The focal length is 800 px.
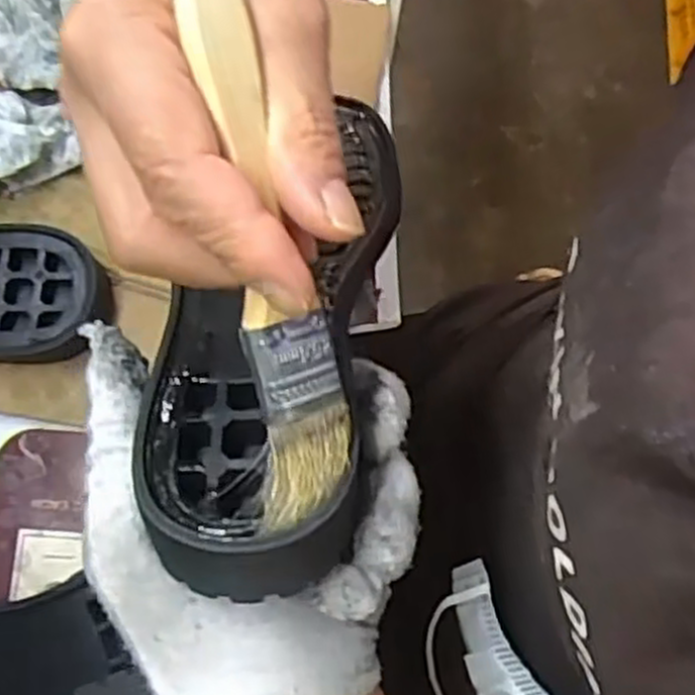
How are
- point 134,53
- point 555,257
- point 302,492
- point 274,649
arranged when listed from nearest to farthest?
point 134,53
point 302,492
point 274,649
point 555,257

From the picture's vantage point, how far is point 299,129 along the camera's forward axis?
187 mm

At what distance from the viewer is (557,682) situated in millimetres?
301

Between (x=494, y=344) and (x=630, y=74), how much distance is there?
43.74 inches

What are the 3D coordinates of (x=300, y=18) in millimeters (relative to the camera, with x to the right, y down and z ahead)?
(-12, -81, 192)

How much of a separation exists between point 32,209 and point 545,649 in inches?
11.67

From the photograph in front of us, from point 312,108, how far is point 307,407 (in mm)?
74

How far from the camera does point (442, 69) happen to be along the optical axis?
4.156ft

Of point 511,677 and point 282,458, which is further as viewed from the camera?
point 511,677

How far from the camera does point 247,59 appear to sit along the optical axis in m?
0.184

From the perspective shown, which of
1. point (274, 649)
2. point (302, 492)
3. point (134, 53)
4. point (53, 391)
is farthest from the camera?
point (53, 391)

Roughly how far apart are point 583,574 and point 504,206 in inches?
46.86

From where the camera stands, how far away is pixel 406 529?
8.49 inches

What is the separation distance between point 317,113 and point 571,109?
1.233 meters

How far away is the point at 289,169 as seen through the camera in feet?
0.611

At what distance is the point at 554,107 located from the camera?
1322 mm

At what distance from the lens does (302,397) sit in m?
0.200

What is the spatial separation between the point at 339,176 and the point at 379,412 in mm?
71

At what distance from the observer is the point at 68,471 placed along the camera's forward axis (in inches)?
14.51

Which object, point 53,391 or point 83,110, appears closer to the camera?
point 83,110

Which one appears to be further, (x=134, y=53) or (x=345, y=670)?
(x=345, y=670)

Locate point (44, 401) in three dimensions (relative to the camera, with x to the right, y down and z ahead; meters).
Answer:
(-0.139, 0.025, 0.364)

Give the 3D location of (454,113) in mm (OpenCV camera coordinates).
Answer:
(178, -392, 1326)
